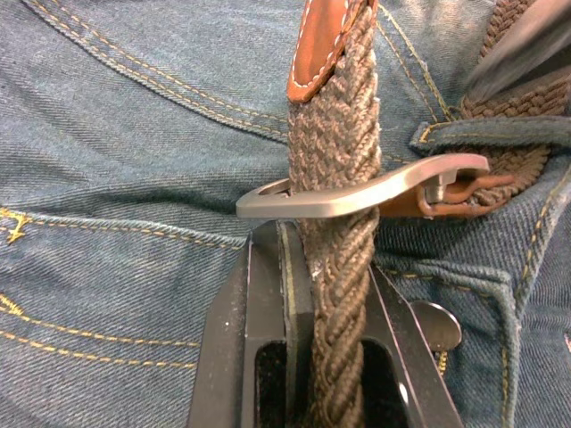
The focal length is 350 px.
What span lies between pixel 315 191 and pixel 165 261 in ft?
0.17

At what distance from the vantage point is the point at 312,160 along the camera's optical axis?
73 millimetres

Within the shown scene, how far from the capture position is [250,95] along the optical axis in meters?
0.13

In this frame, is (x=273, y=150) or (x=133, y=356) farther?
(x=273, y=150)

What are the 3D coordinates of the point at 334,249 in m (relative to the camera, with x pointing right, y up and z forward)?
(0.009, -0.006, 0.062)

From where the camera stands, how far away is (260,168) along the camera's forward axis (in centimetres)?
11.3

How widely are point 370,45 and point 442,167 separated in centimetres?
2.6

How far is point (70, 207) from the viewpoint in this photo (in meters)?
0.10

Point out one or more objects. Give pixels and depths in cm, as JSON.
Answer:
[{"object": "buckle", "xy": [357, 191], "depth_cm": 5.7}]

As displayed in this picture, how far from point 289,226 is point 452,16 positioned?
0.13m

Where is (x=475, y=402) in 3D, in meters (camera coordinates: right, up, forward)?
(0.045, -0.044, 0.081)

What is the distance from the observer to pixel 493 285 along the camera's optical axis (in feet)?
0.26

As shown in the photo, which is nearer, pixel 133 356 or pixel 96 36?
pixel 133 356

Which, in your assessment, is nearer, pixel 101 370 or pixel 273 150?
pixel 101 370

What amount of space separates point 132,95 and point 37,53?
0.04 m

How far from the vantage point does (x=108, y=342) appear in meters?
0.09

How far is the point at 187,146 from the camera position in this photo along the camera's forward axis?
0.12 meters

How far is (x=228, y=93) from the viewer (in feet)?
0.43
